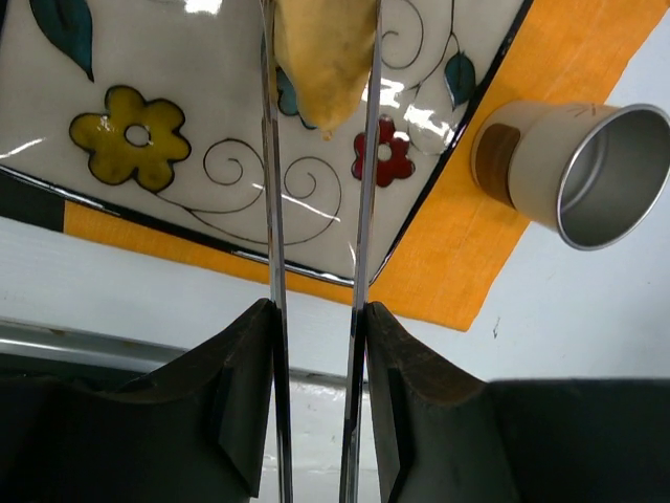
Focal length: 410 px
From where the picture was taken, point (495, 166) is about 24.8 centimetres away.
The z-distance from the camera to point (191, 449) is 6.0 centimetres.
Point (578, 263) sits 36.0 centimetres from the camera.
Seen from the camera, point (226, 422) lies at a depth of 7.8 centimetres.
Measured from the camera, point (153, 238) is 21.8 centimetres away.
